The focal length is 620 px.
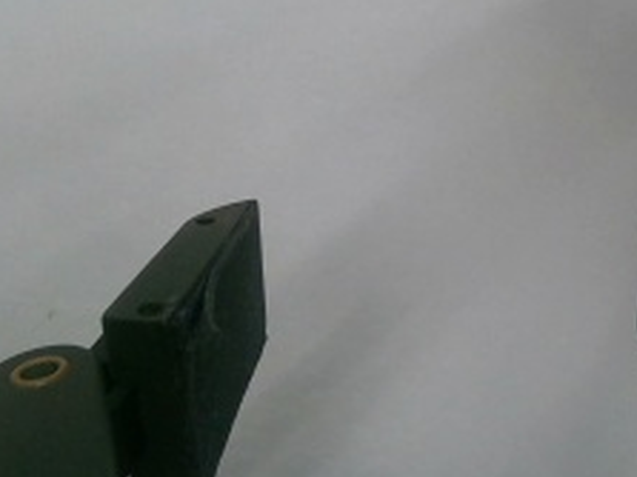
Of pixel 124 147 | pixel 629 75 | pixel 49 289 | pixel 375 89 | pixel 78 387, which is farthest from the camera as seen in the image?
pixel 629 75

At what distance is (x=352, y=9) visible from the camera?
21.5 centimetres

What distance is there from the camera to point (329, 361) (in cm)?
15.6

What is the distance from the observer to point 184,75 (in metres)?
0.189

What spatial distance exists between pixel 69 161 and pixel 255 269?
8.9 cm

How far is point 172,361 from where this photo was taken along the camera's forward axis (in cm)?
7.2

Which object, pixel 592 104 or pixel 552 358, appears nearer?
pixel 552 358

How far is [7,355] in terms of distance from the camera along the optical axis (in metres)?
0.144

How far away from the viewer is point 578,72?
8.78 inches

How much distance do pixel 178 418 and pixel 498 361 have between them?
0.364 feet

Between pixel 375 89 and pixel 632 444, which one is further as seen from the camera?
pixel 375 89

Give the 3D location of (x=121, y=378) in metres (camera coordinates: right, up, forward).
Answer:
(-0.022, -0.016, 0.074)

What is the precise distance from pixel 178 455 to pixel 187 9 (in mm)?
161

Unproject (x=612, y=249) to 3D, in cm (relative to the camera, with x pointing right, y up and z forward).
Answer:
(9.3, -0.4, 18.7)

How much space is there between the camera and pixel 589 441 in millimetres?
157

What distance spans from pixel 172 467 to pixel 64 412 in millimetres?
17

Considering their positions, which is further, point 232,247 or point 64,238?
point 64,238

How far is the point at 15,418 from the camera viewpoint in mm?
65

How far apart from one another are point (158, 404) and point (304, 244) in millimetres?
98

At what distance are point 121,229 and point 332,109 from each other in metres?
0.072

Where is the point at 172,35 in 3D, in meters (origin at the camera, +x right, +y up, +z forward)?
(-0.044, 0.062, 0.195)

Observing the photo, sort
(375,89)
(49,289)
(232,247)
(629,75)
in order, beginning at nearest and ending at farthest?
(232,247) < (49,289) < (375,89) < (629,75)

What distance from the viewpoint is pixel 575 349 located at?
16.9 cm
